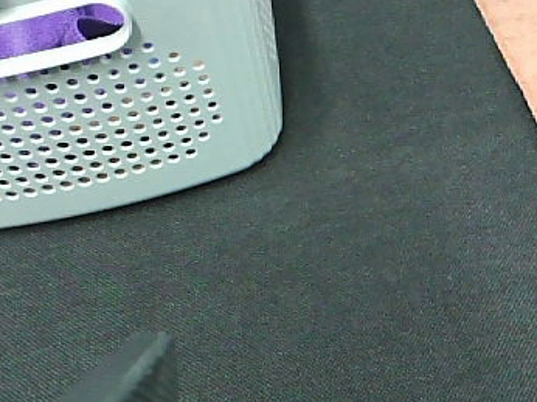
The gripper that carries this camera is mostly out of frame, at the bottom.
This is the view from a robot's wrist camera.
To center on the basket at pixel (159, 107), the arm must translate left.
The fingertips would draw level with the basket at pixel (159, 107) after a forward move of 30.0 cm.
